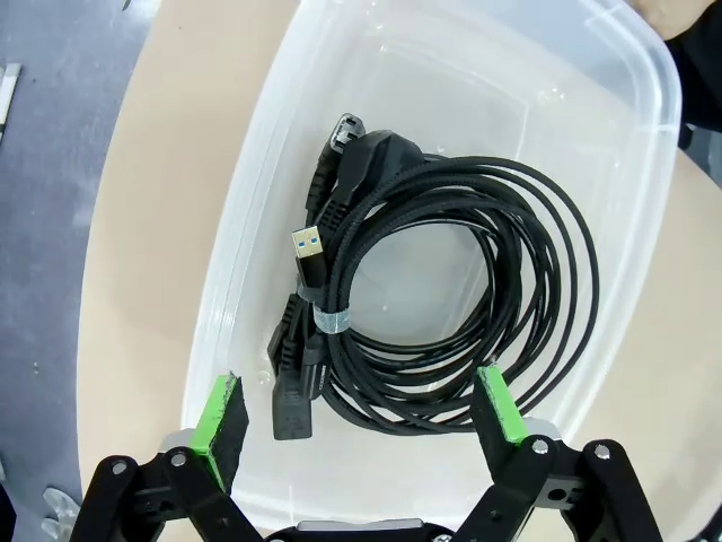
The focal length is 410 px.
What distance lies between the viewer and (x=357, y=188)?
0.193 metres

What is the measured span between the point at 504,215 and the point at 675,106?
132 mm

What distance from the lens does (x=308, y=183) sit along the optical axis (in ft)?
0.842

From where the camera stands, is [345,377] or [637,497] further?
[345,377]

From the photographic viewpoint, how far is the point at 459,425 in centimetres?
25.5

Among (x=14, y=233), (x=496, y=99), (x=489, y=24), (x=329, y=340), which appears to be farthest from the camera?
(x=14, y=233)

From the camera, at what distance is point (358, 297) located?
28.5cm

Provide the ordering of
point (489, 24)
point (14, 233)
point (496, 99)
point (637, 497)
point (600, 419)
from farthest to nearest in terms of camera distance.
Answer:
1. point (14, 233)
2. point (600, 419)
3. point (496, 99)
4. point (489, 24)
5. point (637, 497)

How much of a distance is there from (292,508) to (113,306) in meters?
0.231

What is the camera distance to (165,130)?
0.240 meters

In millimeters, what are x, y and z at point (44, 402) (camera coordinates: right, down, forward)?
(-1132, 447, 1104)

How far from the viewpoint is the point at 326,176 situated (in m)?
0.226

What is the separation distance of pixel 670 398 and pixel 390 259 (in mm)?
419

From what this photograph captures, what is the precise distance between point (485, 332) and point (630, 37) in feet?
0.705

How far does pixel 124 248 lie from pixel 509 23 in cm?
30.3

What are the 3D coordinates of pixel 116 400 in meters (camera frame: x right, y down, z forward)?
(-0.194, 0.097, 0.275)

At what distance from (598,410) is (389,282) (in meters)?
0.280

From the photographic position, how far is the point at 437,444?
0.333 m

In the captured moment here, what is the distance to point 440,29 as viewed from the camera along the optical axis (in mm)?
242

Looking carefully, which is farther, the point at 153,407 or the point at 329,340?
the point at 153,407

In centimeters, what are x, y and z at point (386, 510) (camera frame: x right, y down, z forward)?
(2.5, 22.0, 34.3)

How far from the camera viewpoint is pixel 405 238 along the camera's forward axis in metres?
0.280
